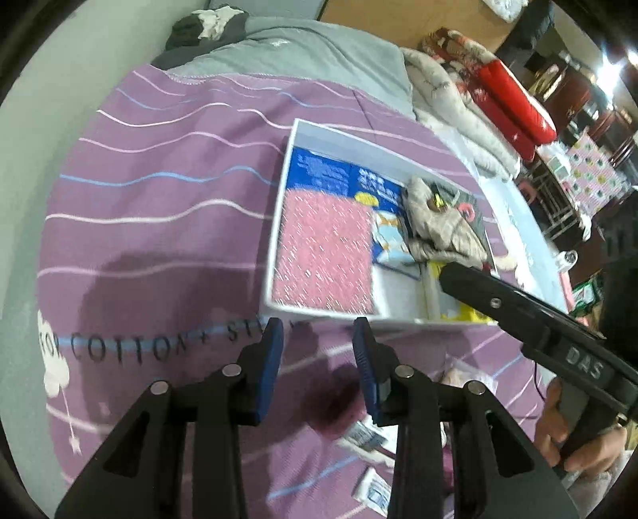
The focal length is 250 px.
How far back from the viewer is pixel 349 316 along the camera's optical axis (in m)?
0.156

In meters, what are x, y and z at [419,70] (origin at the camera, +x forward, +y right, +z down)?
(0.587, 0.355, -0.661)

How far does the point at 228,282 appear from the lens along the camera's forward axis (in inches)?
6.16

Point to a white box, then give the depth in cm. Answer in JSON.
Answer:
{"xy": [279, 223], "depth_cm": 17.9}

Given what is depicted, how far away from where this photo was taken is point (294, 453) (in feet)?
0.408

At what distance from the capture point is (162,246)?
0.133 metres

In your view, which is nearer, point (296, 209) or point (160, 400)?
point (160, 400)

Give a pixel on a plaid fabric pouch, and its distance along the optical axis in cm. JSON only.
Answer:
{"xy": [443, 227], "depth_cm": 21.9}

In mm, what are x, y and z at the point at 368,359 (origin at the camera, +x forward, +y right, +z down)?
(87, 20, 37)

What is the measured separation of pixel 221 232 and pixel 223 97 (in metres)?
0.163

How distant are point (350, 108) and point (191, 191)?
24.4 centimetres

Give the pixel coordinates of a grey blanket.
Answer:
(310, 51)

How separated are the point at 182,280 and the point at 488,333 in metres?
0.320

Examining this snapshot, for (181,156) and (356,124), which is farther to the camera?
(356,124)

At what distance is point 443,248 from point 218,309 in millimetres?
202

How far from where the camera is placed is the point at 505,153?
2.119ft

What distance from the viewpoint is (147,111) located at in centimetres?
17.7

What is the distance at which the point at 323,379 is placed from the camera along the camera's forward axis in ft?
0.516

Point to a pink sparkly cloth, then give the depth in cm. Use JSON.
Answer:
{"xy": [324, 255], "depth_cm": 18.0}

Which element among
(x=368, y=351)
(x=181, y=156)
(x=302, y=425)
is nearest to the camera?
(x=368, y=351)

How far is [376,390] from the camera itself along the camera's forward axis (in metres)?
0.072
